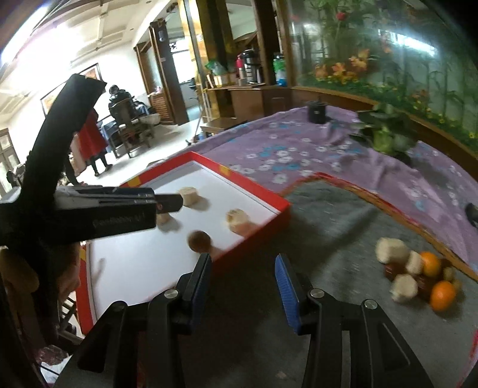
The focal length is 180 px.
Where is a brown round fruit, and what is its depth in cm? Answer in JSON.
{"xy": [198, 239], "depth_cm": 18.0}
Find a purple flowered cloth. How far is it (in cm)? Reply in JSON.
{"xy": [277, 150], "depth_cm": 35.9}
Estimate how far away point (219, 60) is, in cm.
154.4
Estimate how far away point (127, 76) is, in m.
2.91
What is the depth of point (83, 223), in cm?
6.8
